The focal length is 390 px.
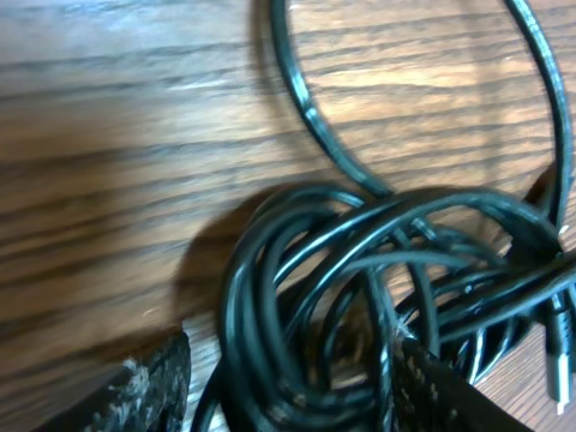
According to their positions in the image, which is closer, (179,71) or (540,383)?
(179,71)

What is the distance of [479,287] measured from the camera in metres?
0.111

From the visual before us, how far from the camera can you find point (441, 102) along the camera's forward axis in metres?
0.125

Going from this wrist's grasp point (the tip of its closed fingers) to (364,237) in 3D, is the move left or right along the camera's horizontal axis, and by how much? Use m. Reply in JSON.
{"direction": "right", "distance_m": 0.018}

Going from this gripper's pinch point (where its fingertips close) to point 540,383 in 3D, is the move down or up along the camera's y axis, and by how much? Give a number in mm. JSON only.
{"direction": "down", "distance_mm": 61}

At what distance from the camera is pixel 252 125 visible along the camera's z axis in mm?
94

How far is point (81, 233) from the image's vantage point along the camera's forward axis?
80 millimetres

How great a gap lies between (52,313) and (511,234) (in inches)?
5.25

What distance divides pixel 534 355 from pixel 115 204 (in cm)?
22.0

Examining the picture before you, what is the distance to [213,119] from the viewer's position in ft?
0.293

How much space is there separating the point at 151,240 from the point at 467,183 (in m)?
0.111

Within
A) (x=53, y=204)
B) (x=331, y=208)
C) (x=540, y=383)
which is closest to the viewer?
(x=53, y=204)

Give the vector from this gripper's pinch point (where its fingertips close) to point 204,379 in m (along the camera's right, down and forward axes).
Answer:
(-0.023, 0.010, 0.008)

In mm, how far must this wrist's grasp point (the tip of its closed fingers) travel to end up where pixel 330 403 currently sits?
15

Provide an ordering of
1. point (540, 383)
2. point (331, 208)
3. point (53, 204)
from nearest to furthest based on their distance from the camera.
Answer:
point (53, 204), point (331, 208), point (540, 383)

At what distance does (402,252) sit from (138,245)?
0.065 meters

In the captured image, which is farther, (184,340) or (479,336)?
(479,336)

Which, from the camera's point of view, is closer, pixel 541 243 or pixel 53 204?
pixel 53 204

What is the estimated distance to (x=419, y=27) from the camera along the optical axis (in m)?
0.113

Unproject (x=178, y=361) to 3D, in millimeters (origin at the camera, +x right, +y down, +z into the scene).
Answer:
(-24, 31, 84)

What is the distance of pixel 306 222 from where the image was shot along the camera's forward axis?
97mm

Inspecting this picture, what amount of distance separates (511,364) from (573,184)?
9.3 cm

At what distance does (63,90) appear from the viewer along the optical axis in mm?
74

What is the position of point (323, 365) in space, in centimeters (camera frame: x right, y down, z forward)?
(1.0, 4.0, 10.5)

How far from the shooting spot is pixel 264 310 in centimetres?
8.7

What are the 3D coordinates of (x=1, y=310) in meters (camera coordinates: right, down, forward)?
(-0.055, 0.018, 0.076)

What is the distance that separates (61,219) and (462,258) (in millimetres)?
103
